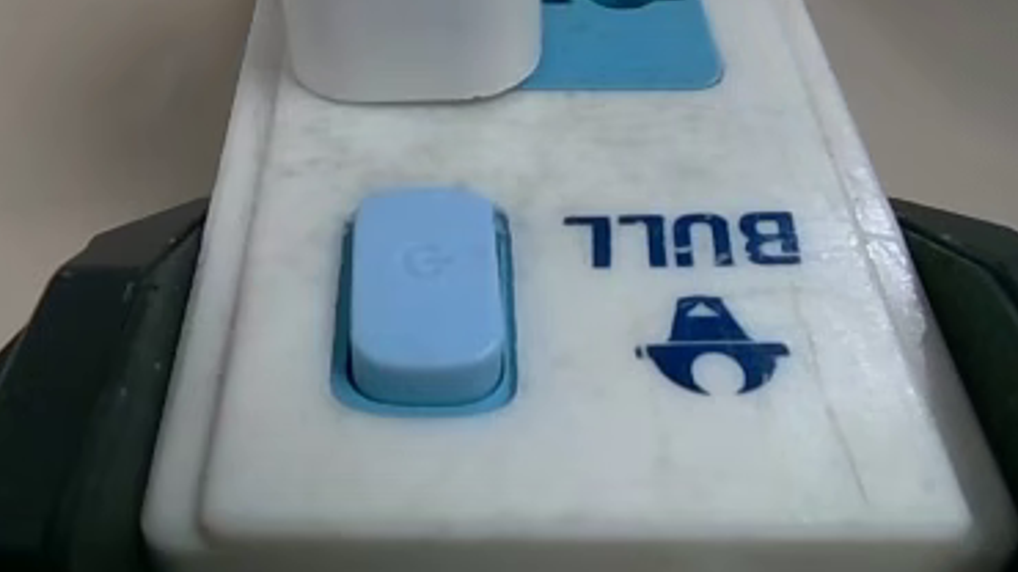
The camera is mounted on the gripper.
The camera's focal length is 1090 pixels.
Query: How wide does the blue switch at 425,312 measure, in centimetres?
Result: 1.1 centimetres.
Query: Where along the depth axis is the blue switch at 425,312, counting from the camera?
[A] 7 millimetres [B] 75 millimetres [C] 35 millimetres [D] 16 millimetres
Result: B
